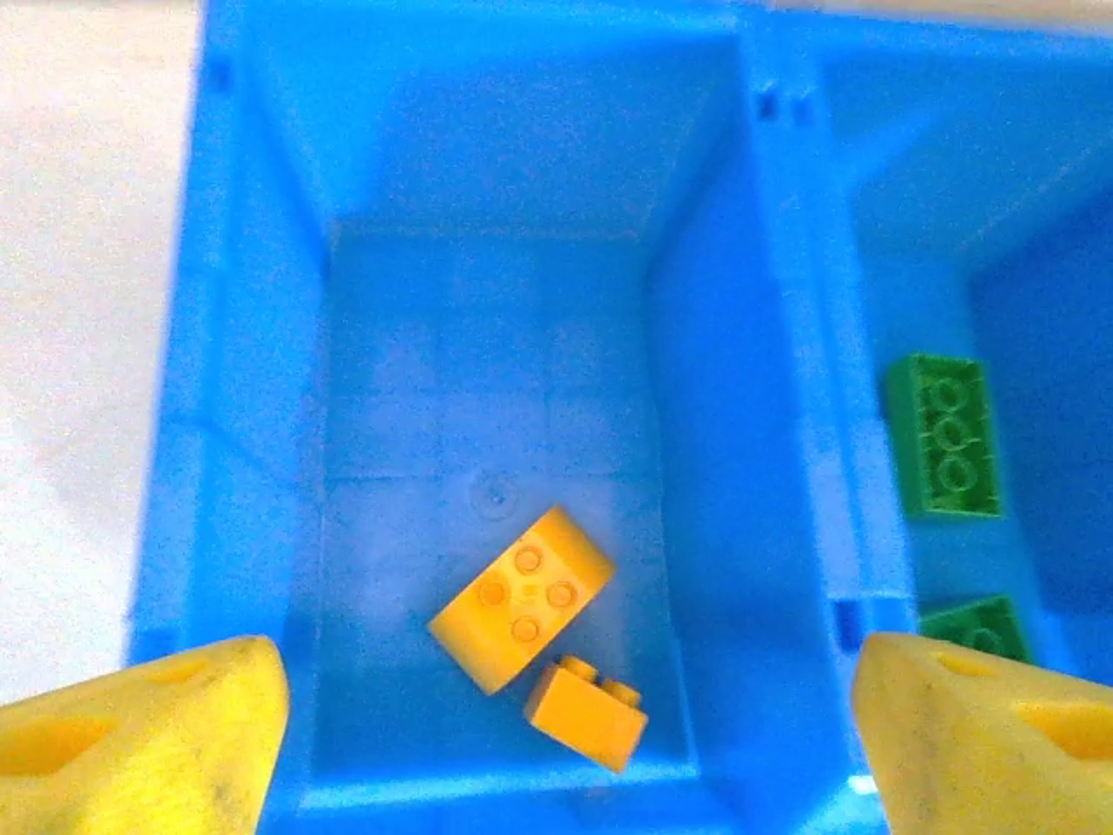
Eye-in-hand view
<question>After a 180-degree roll of the camera about its lens axis, is the yellow cube at (512,609) pictured to the right or left of the green brick at (936,395)?</question>
<answer>right</answer>
<question>When the yellow cube at (512,609) and the green brick at (936,395) are slid together sideways, which edge of the yellow cube at (512,609) makes contact, right or left?</question>
<answer>right</answer>
